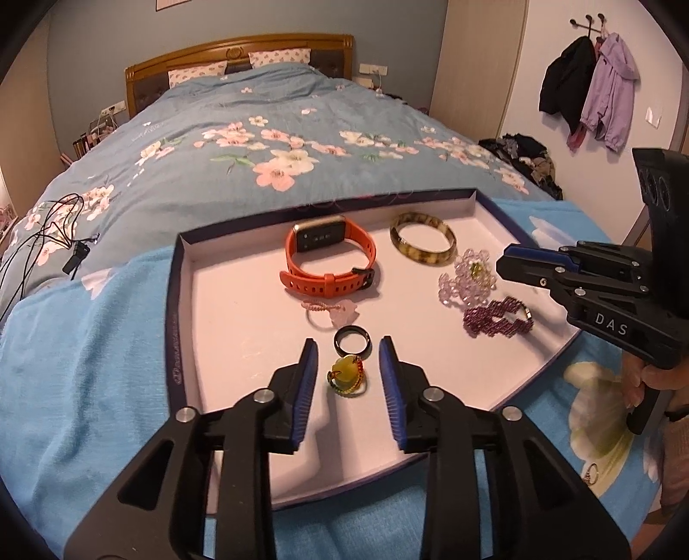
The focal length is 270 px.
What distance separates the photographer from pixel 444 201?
252mm

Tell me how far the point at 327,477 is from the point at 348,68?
7.491 ft

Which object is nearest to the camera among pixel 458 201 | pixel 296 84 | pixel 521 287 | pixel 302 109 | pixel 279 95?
pixel 521 287

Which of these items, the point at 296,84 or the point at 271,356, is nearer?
the point at 271,356

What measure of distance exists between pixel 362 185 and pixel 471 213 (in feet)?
0.674

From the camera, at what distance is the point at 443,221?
0.259m

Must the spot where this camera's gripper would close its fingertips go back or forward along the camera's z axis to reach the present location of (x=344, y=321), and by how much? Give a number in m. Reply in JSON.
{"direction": "forward", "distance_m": 0.034}

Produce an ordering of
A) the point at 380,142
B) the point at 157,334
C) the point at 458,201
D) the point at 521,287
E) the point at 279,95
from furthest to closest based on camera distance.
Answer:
the point at 279,95
the point at 380,142
the point at 458,201
the point at 521,287
the point at 157,334

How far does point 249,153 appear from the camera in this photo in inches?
16.87

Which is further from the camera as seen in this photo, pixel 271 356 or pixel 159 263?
pixel 159 263

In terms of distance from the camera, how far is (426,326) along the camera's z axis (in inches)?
6.73

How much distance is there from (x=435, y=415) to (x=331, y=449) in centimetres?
7.4

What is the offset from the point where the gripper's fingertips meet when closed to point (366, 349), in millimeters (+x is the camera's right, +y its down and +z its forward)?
(11, 8, 23)

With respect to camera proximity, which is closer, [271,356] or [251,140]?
[271,356]

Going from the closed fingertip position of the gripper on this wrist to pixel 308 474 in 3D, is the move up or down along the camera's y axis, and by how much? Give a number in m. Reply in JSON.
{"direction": "down", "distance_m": 0.063}

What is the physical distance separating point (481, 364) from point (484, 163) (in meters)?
0.726

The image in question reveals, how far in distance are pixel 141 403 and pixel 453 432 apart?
165 millimetres

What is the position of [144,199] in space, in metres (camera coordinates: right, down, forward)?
(-0.334, -0.128, 0.328)

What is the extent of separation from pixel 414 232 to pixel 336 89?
4.861ft

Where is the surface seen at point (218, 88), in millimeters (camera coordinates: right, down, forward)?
(-767, -1123, 1143)

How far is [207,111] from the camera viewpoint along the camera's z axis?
2.289ft

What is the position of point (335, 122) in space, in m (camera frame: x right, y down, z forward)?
(-0.042, -0.519, 0.783)

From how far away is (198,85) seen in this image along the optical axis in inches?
44.79

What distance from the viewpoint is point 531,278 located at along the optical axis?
14.2 cm

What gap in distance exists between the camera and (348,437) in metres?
0.120

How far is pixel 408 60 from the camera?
5.597ft

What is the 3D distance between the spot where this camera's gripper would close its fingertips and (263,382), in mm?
53
